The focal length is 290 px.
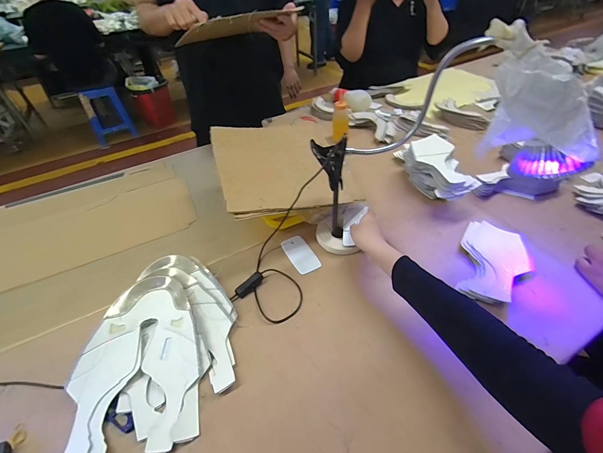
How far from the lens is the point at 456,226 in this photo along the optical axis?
60.9 cm

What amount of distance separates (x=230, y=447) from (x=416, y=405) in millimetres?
266

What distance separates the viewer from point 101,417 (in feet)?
1.394

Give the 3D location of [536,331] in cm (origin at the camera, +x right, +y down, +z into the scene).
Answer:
(35.9, 16.0, 44.8)

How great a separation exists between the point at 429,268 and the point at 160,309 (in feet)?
1.641

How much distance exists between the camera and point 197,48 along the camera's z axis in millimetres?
981

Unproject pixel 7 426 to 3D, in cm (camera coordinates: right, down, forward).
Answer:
(-43.0, 29.3, 42.9)

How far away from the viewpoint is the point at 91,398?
0.435 m

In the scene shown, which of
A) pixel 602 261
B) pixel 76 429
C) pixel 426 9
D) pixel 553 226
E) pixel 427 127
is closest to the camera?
pixel 76 429

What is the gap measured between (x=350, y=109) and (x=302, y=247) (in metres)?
0.587

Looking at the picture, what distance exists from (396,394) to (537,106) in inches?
16.94

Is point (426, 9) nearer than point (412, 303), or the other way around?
point (412, 303)

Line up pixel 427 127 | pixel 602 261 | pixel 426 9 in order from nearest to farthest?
pixel 602 261
pixel 427 127
pixel 426 9

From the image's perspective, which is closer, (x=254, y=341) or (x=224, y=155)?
(x=254, y=341)

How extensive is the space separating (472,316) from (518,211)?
14.62 inches

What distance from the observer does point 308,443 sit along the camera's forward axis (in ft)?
1.300

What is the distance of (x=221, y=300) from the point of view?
536 millimetres

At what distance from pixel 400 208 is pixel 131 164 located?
2.095m

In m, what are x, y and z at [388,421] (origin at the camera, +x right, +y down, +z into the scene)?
(0.122, 0.275, 0.414)

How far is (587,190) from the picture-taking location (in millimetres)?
654

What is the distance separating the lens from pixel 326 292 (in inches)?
22.01

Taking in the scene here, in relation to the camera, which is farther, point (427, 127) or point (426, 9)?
point (426, 9)

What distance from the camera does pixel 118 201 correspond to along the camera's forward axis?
0.844 metres
